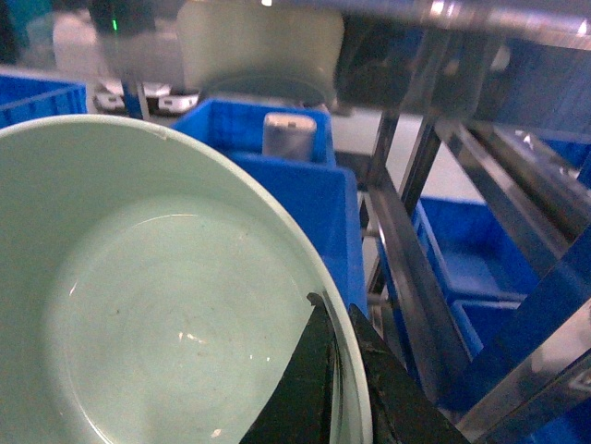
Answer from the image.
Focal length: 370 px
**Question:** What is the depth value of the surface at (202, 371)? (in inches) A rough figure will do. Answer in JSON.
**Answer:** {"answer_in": 4}

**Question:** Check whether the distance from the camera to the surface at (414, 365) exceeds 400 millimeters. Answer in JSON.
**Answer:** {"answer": true}

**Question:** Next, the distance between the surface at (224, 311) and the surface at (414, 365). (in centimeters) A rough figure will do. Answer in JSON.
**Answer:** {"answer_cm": 47}

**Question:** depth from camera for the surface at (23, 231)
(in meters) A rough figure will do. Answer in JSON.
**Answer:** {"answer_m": 0.10}

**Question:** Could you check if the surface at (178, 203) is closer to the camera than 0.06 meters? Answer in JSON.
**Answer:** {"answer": false}

